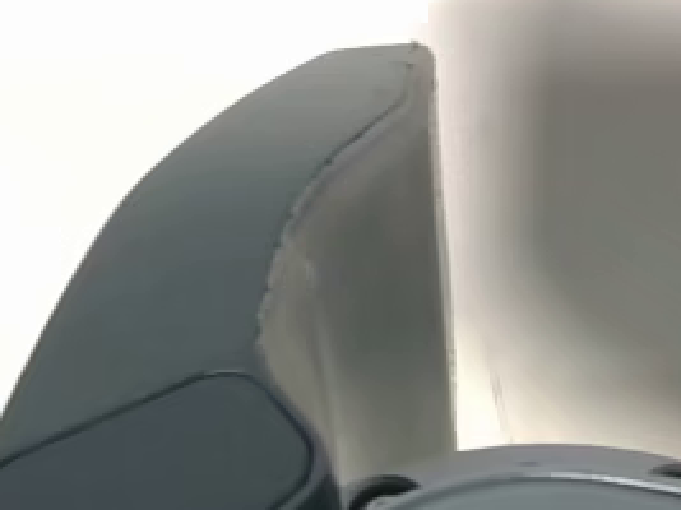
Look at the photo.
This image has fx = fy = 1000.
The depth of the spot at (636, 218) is 20cm.
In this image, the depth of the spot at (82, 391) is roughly 8cm.
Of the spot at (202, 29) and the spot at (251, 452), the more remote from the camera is the spot at (202, 29).
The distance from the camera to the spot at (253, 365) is 8cm.
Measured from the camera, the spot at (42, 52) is 22cm away.
